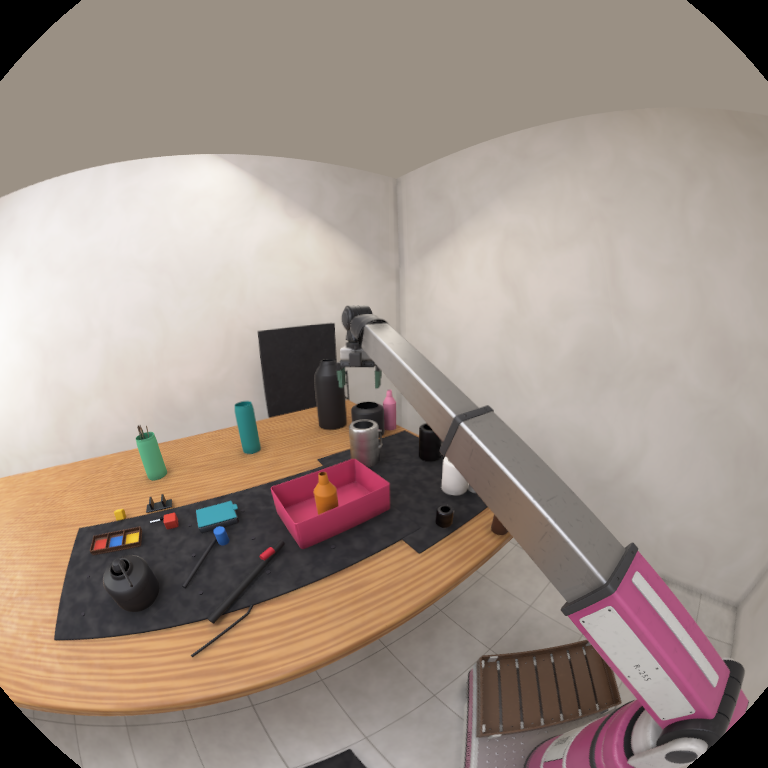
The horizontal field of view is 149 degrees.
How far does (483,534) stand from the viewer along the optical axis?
0.807m

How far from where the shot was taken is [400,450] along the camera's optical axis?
4.484 ft

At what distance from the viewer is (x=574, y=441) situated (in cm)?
146.2

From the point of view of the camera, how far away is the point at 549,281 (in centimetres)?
142.5

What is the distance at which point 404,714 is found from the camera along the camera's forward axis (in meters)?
0.625

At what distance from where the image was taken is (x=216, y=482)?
107.8 centimetres

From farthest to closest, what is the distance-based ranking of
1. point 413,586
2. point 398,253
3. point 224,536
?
point 398,253 → point 224,536 → point 413,586

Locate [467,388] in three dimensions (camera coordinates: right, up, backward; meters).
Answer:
(0.612, -0.033, -2.102)

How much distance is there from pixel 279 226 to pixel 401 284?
3.783 ft

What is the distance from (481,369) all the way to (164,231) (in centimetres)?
233.3

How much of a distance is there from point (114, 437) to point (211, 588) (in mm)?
1574

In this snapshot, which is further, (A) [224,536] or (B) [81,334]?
(B) [81,334]

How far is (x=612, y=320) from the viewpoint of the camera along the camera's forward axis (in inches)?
46.11

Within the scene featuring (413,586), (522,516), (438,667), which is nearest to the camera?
(522,516)

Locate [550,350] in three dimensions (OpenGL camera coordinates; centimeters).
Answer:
(96.6, 19.4, -151.5)

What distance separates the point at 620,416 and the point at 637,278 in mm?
722

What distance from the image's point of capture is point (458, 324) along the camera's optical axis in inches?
81.02

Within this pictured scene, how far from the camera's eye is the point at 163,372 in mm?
1537

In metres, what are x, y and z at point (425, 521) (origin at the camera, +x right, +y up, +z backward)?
(0.136, -0.449, -0.885)

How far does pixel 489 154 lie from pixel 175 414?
8.979 ft

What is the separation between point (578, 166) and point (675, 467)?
5.521ft

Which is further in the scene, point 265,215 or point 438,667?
point 265,215

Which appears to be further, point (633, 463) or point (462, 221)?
point (462, 221)
